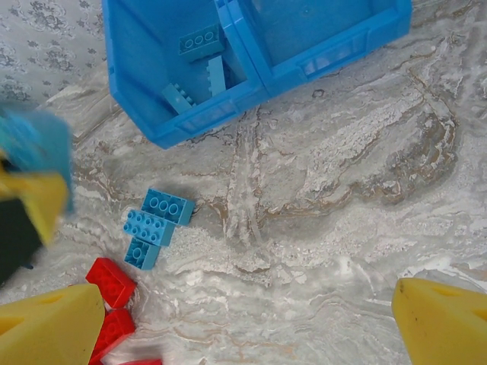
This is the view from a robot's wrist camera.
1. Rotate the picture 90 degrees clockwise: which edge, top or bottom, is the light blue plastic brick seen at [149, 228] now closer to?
top
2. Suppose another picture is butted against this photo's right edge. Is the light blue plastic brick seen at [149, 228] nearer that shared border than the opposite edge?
no
